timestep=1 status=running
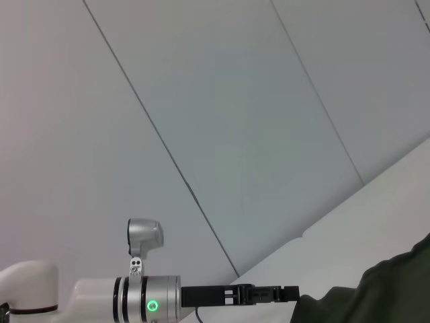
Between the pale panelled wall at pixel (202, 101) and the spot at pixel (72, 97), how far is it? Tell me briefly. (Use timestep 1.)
About 10.4 inches, straight-line.

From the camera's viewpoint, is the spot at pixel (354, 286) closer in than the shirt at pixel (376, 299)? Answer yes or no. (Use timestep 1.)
No.

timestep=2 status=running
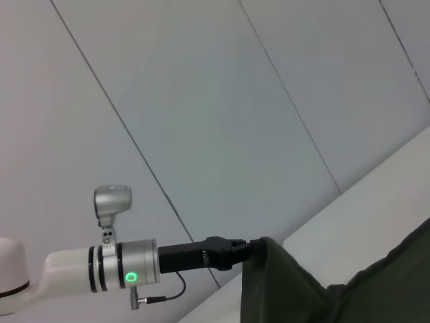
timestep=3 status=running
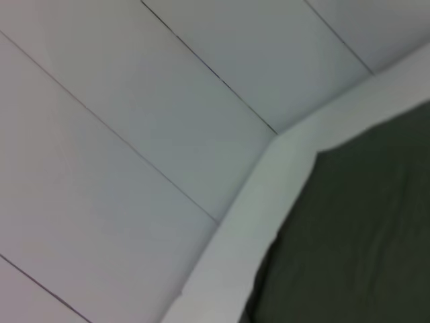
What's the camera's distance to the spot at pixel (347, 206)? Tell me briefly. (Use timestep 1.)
35.9 inches or so.

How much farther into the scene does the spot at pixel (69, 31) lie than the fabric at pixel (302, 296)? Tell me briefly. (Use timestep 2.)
10.0 inches behind.

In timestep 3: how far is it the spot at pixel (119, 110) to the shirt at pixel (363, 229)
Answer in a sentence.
My estimate is 28.3 inches.

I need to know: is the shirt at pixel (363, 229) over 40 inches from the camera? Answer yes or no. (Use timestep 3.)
No.

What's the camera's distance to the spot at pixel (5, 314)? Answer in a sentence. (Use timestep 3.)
I'd say 31.8 inches.

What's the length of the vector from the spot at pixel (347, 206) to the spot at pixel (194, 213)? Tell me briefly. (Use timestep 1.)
Approximately 13.5 inches.

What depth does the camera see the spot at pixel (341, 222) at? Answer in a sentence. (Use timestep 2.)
That's 33.3 inches.

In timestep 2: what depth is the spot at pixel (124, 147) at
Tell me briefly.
Estimated at 33.2 inches.

